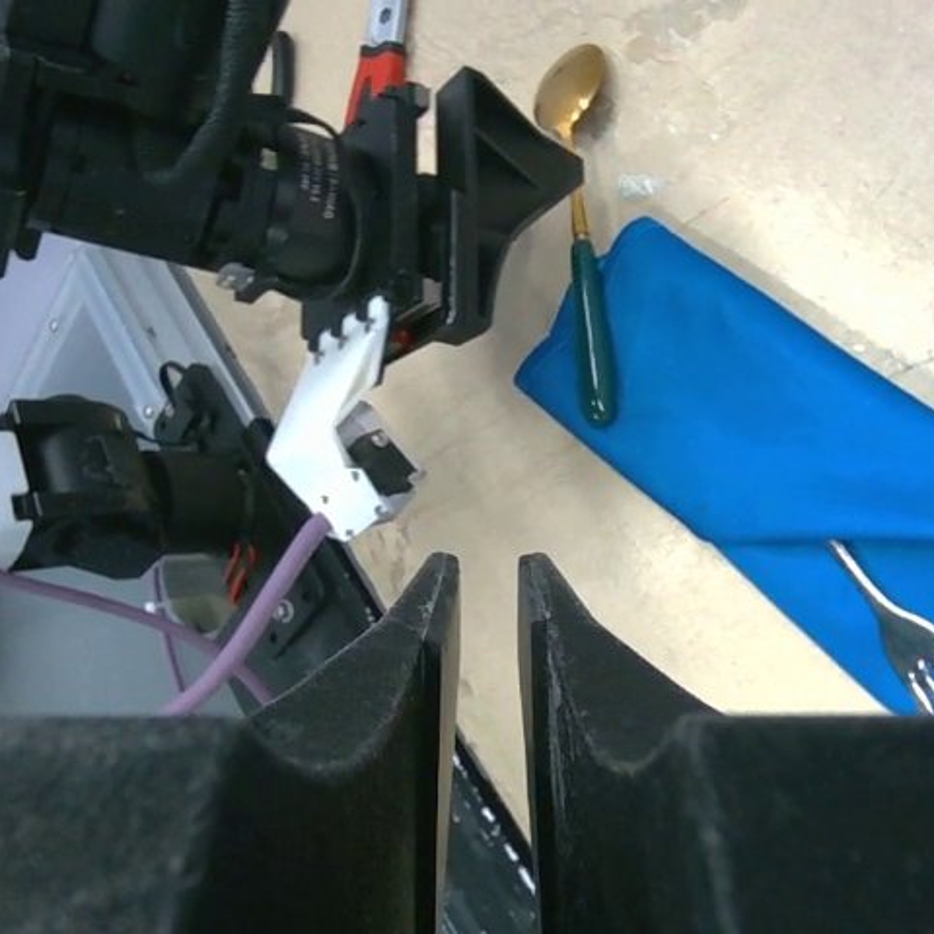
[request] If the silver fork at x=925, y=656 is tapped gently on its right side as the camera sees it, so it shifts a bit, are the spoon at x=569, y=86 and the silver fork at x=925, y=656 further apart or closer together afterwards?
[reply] closer together
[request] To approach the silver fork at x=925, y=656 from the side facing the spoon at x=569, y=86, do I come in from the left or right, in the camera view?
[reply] left
